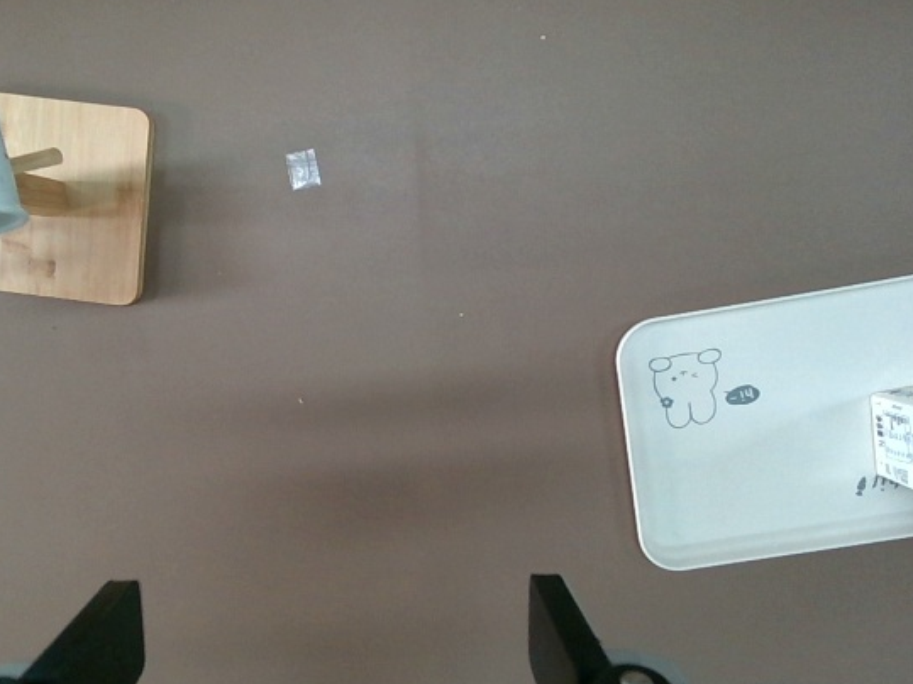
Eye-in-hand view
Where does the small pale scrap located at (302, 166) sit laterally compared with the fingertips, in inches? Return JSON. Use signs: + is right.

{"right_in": -2.1}

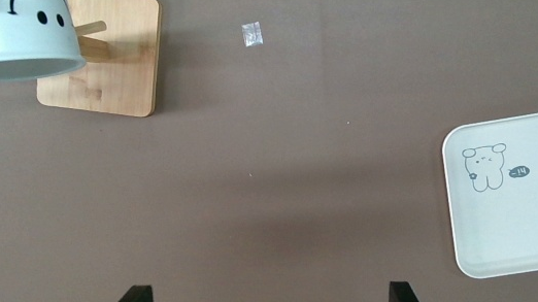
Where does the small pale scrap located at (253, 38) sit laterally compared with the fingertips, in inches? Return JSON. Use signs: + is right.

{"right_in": -2.0}

